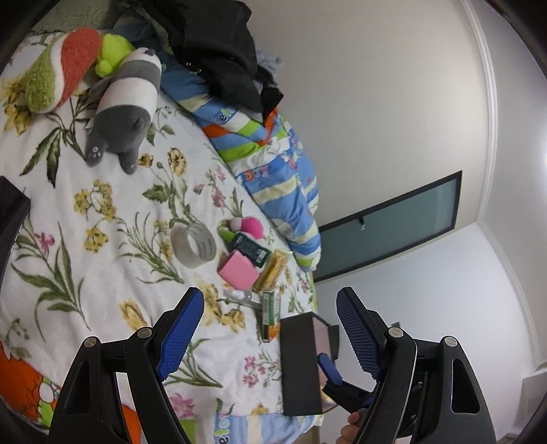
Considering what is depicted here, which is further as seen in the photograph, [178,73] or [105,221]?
[178,73]

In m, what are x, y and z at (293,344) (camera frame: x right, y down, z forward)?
(0.066, 0.333, 0.565)

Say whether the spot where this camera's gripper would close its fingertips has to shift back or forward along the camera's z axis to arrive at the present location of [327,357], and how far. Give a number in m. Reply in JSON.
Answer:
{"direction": "forward", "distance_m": 0.121}

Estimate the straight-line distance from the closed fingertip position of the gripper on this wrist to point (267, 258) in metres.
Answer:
0.455

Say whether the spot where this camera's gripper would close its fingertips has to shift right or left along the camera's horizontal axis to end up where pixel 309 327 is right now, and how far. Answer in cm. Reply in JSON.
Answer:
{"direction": "right", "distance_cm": 11.2}

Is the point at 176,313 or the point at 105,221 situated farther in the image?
the point at 105,221

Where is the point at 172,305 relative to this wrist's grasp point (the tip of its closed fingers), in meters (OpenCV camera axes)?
(-0.169, 0.089, 0.184)

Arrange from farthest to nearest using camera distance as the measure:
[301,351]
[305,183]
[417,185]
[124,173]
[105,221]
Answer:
1. [417,185]
2. [305,183]
3. [301,351]
4. [124,173]
5. [105,221]

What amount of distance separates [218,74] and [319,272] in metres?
2.281

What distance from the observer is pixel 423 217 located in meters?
1.785

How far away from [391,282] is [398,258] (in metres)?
0.320

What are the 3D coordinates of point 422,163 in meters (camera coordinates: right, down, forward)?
(1.256, -0.581, 1.348)

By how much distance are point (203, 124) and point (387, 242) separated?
2116 millimetres

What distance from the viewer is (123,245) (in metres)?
0.265

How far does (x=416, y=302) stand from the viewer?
5.852 ft

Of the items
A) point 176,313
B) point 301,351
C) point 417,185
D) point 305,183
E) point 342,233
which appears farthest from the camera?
point 342,233

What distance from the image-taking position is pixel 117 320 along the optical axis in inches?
8.29

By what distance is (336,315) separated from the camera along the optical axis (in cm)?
222.0

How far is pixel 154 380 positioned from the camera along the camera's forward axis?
0.158 ft

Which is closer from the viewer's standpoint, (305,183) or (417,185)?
(305,183)

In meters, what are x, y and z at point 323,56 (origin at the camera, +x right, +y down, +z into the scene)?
(0.299, -1.019, 0.872)

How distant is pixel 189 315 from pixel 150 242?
0.288 m

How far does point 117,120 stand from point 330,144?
1.319m

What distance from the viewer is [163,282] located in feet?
1.046

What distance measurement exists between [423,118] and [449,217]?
1.330 meters

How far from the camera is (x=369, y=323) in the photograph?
0.094 metres

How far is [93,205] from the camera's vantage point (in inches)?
9.00
